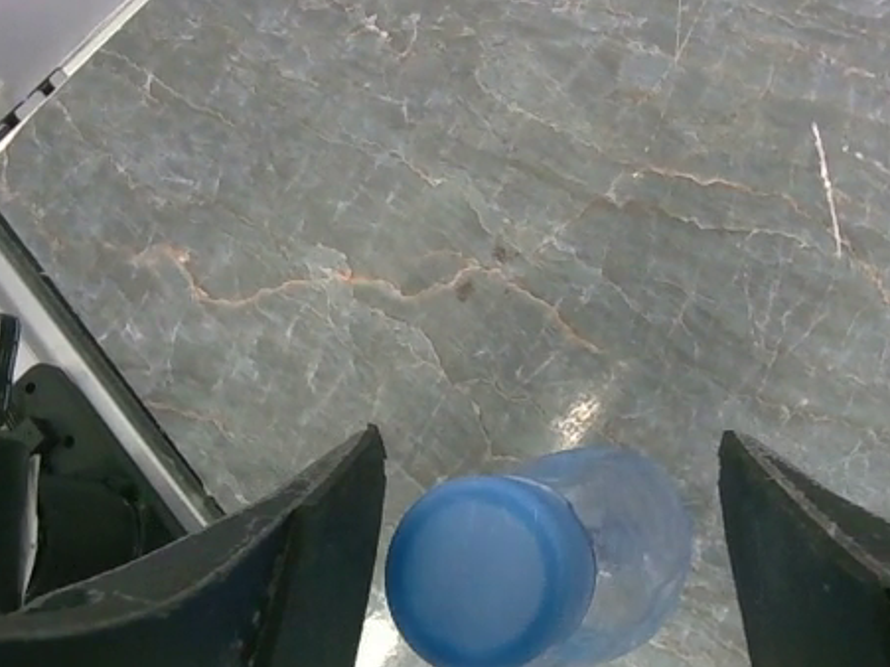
the blue cap seen at (490, 559) span across: 3.4 cm
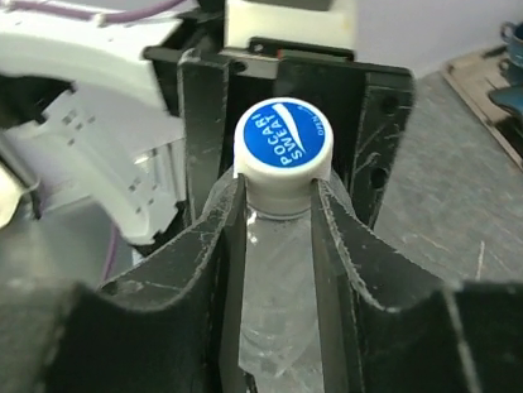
the white cap seen at (283, 134) span across: 2.9 cm
